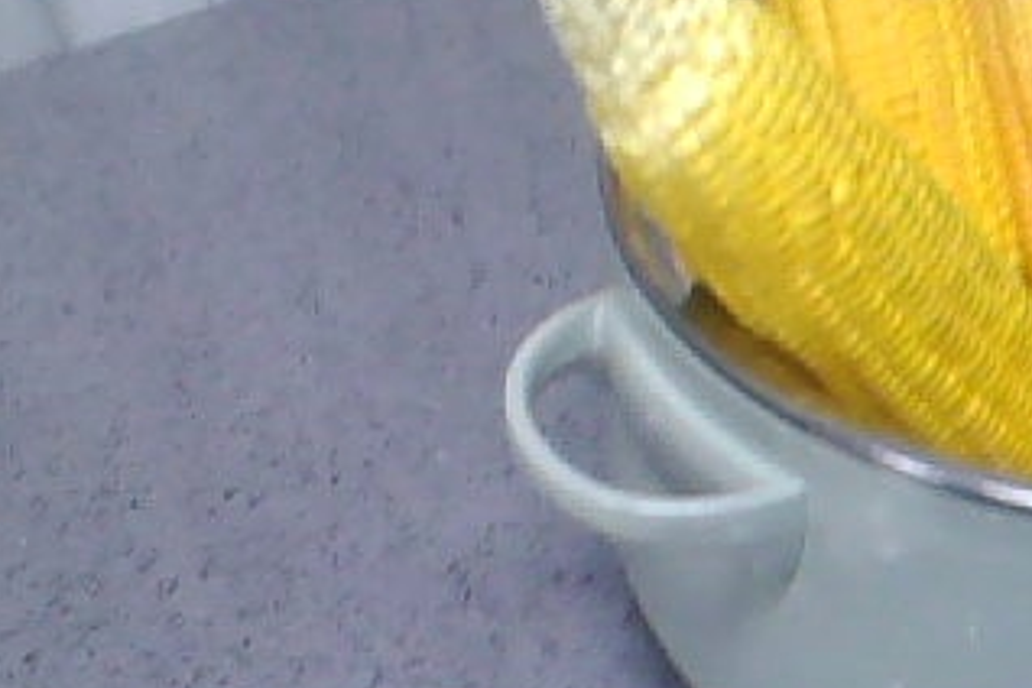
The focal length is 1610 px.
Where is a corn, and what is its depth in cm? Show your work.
Pixel: (799, 209)
Edge pixels: (712, 285), (872, 125)
Size in the image = √((872 − 712)² + (285 − 125)²) = 226 px
Real size ≈ 4.3 cm
Distance = focal length × real size / size in the image = 1610 × 4.3 / 226 = 30.6 cm
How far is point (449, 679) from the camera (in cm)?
42.9
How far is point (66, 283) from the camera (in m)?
0.554
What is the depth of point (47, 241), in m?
0.571
